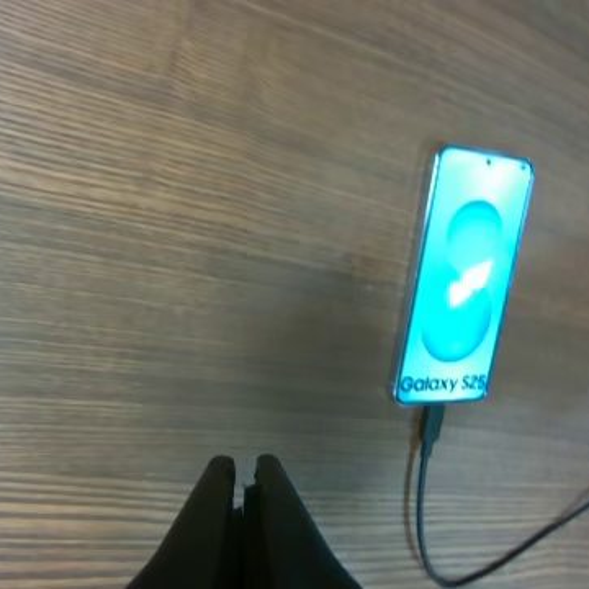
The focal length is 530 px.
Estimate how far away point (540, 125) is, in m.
0.305
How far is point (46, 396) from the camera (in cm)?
23.2
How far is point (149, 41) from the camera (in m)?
0.216
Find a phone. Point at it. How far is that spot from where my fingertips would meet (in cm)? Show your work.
Where the fingertips would meet: at (242, 483), depth ~ 9.5 cm
Phone: at (481, 180), depth ~ 28.7 cm
Forward = object depth - fingertip depth = 28.7 - 9.5 = 19.2 cm
Right of the fingertips ~ 12.8 cm
Down from the fingertips ~ -9.6 cm
Distance = sqrt(forward**2 + right**2 + down**2) = sqrt(19.2**2 + 12.8**2 + (-9.6)**2) = 25.0 cm
